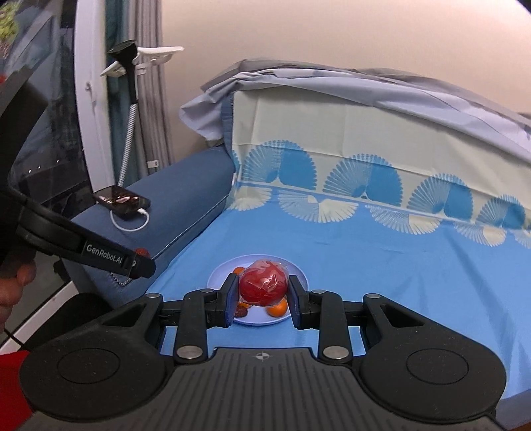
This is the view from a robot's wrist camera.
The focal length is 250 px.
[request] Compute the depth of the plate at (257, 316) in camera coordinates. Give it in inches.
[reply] 16.7 in
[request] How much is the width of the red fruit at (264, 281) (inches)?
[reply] 1.0 in
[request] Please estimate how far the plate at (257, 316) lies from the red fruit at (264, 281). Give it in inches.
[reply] 12.8 in
